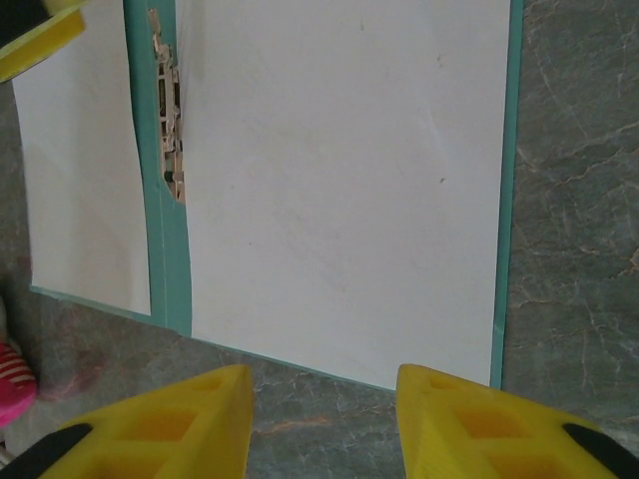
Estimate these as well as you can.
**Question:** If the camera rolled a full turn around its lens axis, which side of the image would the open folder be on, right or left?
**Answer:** Left

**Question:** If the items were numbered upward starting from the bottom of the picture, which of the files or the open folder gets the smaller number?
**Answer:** The open folder

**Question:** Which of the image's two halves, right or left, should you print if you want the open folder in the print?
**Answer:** Left

